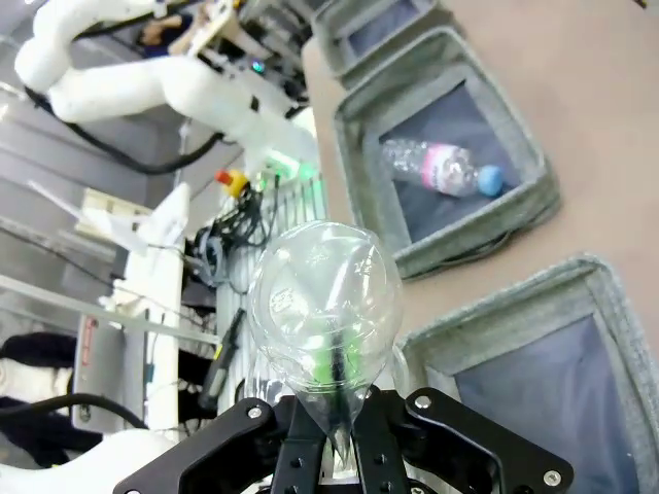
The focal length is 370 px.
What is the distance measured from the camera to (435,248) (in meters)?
0.376

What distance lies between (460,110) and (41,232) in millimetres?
3393

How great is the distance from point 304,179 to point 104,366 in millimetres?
775

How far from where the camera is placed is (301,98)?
99.98 inches

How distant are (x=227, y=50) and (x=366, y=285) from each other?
2.625 m

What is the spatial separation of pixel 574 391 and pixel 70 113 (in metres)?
0.914

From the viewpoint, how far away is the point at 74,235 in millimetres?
2744

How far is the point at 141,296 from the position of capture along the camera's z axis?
1088 mm

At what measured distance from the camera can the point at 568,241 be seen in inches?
13.08

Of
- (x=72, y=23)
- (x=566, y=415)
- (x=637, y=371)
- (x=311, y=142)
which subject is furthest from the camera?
(x=311, y=142)

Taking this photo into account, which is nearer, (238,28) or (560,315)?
(560,315)

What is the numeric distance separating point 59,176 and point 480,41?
12.594ft

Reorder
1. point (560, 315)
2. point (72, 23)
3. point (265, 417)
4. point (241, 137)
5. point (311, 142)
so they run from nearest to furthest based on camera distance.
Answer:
point (265, 417) → point (560, 315) → point (72, 23) → point (241, 137) → point (311, 142)

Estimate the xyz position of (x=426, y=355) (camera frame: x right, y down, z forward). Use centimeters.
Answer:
(10.4, 10.4, 38.2)

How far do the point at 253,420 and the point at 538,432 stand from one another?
314 millimetres

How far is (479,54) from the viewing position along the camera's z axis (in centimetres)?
48.3

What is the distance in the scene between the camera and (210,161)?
3274 mm

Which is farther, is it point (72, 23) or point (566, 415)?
point (72, 23)

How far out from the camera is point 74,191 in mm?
3124

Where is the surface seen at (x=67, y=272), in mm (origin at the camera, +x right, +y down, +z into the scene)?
(-2205, 131, 2675)

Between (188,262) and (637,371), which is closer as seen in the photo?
(637,371)

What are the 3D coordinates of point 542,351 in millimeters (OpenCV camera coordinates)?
(205, 91, 314)

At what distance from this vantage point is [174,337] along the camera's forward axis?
2.812 feet
